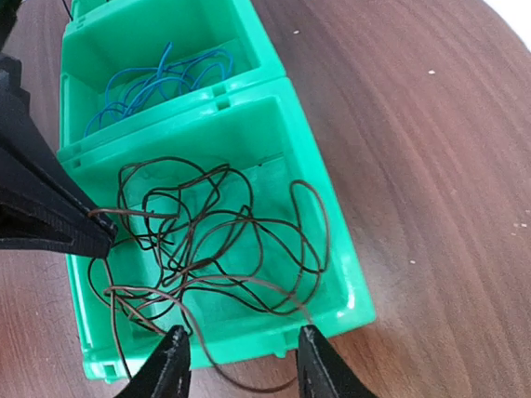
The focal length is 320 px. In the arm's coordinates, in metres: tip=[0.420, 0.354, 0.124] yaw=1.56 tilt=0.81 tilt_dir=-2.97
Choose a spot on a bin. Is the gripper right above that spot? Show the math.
Bin: at (331, 204)
Where the gripper would land: (256, 332)
Offset right in the picture ≈ 0.034 m
Offset up in the picture ≈ 0.052 m
Picture right, in the arm's axes = (cos(yaw), sin(yaw)) = (cos(1.56), sin(1.56)) = (0.011, 1.000)
Picture up, in the arm's axes = (-sin(yaw), cos(yaw)) = (-1.000, 0.011)
Move = offset right × picture right + offset up × picture up = 0.034 × (0.011, 1.000) + 0.052 × (-1.000, 0.011) = (-0.052, 0.035) m
Goal = tip + move = (0.420, 0.354) + (-0.052, 0.035) = (0.368, 0.389) m
Distance to move = √((-0.052)² + 0.035²) = 0.063 m
Lined up (within 0.02 m)? 0.063 ≥ 0.02, so no
